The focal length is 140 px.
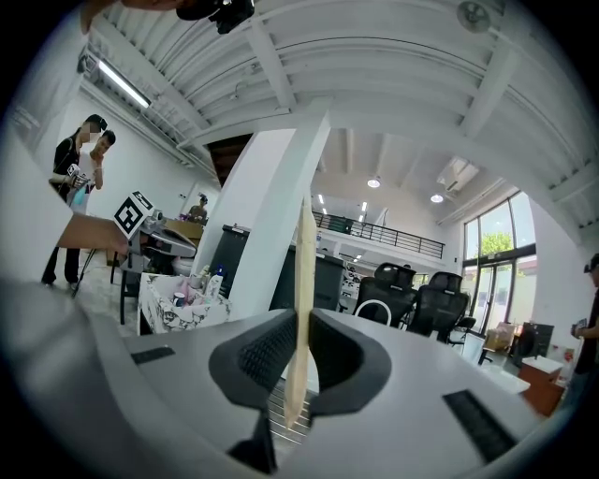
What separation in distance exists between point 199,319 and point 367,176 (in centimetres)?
756.8

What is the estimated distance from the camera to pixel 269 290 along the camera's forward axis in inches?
38.84

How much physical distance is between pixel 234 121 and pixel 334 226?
19.915ft

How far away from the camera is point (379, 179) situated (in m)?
5.72

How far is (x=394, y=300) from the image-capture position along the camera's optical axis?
982 millimetres

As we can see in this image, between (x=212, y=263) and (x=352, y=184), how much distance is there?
675.7 cm

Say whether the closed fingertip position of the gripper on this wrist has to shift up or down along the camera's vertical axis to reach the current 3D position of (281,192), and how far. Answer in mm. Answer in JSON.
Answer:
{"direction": "up", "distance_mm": 385}

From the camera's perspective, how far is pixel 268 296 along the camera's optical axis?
99.2cm

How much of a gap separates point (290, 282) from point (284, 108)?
1873 mm

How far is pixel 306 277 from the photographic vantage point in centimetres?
10.3

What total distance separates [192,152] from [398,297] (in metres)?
4.54

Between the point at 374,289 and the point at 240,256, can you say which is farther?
the point at 240,256

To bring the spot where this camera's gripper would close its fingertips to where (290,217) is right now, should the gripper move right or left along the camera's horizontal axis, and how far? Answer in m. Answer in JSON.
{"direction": "left", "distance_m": 0.070}

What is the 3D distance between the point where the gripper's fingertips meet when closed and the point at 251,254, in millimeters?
882

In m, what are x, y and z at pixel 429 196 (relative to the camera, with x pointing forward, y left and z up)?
(5.108, -5.966, 1.959)

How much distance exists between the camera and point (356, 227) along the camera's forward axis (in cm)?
673.0

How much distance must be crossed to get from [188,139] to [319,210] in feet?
20.94

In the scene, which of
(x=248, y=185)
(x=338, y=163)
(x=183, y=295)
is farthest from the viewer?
(x=338, y=163)

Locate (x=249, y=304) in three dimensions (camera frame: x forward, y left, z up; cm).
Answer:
(85.8, 34.3, -43.7)

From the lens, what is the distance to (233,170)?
5.076 ft

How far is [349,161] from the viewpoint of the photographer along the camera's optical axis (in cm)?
572.5

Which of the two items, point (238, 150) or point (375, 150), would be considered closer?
point (238, 150)

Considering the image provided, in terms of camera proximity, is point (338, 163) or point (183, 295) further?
point (338, 163)

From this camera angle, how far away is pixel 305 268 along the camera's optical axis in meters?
0.10

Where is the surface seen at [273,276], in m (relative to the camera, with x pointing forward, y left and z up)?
(1.004, 0.200, -0.276)

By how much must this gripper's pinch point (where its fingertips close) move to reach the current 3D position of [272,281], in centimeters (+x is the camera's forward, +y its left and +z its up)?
(89.8, 20.1, -25.9)

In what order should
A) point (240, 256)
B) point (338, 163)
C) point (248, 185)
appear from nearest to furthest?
point (240, 256)
point (248, 185)
point (338, 163)
